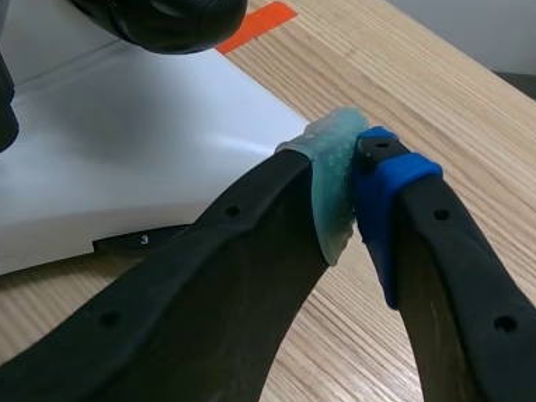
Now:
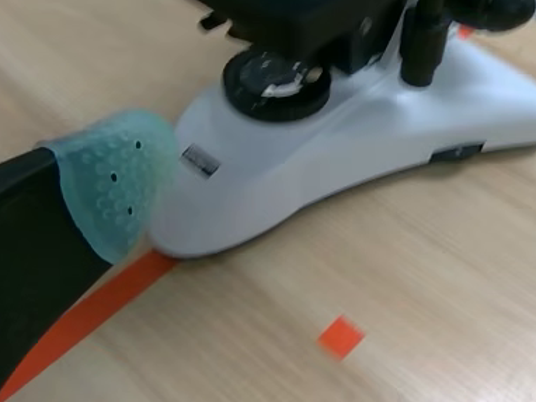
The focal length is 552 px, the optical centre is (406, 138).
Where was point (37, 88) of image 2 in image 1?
out of view
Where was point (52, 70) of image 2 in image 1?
out of view
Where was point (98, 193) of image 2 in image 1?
on the gripper
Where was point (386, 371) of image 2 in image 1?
out of view
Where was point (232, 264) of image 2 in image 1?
out of view
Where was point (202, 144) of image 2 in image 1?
out of view
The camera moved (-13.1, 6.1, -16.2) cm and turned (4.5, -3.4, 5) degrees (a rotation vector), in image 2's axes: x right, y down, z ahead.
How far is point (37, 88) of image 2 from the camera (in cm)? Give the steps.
Same point in image 1: out of view, so can't triangulate
Depth by eye ≈ 41.2 cm
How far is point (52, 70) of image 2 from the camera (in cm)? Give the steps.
Same point in image 1: out of view, so can't triangulate
Depth by eye ≈ 42.8 cm
